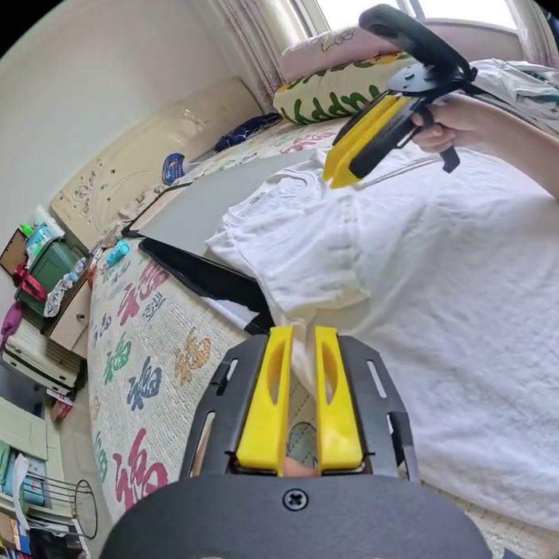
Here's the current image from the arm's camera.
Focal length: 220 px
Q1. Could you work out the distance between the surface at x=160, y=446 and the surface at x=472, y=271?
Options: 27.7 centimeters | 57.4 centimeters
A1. 57.4 centimeters

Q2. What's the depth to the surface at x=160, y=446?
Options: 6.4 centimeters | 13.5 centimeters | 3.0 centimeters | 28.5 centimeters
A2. 28.5 centimeters

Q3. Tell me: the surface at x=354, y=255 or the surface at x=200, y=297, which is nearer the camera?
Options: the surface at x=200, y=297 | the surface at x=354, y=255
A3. the surface at x=354, y=255

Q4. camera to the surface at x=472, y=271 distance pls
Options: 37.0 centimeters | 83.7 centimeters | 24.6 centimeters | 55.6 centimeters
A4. 24.6 centimeters

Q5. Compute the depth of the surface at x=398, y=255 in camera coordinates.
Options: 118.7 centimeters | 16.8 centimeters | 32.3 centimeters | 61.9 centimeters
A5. 32.3 centimeters

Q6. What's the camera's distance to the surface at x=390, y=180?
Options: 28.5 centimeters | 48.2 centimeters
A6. 48.2 centimeters

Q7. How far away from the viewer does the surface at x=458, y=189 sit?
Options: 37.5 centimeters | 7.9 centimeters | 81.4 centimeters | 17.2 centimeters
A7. 37.5 centimeters

